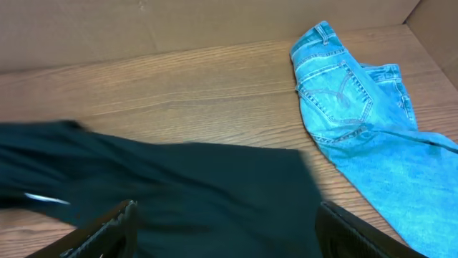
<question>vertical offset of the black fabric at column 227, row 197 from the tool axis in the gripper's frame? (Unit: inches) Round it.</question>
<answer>Shift 8 in down.</answer>
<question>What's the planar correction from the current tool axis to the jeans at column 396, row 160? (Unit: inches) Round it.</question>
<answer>Shift 12 in to the right and 6 in down.</answer>
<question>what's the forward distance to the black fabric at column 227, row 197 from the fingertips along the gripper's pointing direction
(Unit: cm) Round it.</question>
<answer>26 cm or so.</answer>
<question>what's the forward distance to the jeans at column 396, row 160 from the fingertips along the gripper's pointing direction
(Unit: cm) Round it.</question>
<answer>Something like 28 cm.</answer>
